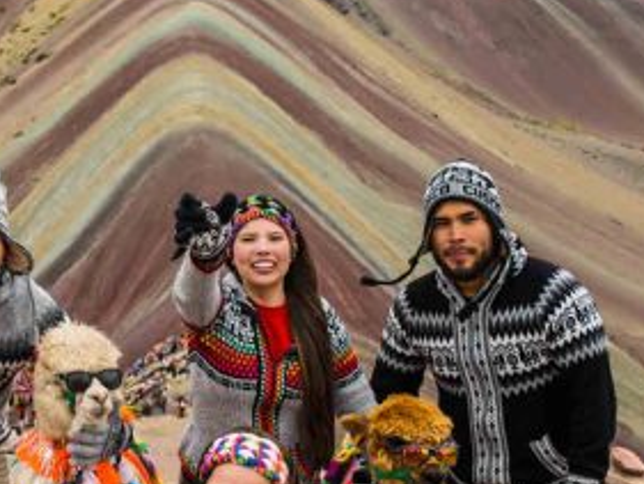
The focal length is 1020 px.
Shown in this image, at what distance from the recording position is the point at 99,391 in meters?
2.89

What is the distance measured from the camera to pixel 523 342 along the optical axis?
3.04m

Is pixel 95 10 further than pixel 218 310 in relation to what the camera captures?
Yes

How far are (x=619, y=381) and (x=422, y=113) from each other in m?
8.50

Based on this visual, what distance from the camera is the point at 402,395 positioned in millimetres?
3062

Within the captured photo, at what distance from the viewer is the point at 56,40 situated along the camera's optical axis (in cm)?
1728

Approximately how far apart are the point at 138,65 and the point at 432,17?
2630 cm

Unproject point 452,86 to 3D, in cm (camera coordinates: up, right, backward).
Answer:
(462, 384, -3145)

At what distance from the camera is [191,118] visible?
11701mm

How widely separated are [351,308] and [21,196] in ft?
15.7

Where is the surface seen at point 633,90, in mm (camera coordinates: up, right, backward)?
(5592, 11561, -39976)

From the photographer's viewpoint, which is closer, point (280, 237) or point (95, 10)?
point (280, 237)

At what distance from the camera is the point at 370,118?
1553 centimetres

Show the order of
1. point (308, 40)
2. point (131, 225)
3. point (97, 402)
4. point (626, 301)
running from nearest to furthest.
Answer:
point (97, 402) < point (131, 225) < point (626, 301) < point (308, 40)

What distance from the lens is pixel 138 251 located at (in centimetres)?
1041

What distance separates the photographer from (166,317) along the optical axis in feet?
31.1

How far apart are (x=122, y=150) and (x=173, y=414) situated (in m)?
4.27

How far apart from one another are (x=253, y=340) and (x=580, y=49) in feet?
131

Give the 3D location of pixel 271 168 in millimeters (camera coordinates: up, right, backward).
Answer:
(788, -558, -11153)

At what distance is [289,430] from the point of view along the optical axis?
3.36 m

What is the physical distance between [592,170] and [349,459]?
76.5 ft

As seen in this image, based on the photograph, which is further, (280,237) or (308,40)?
(308,40)

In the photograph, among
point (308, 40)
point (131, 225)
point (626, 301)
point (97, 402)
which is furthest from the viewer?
point (308, 40)
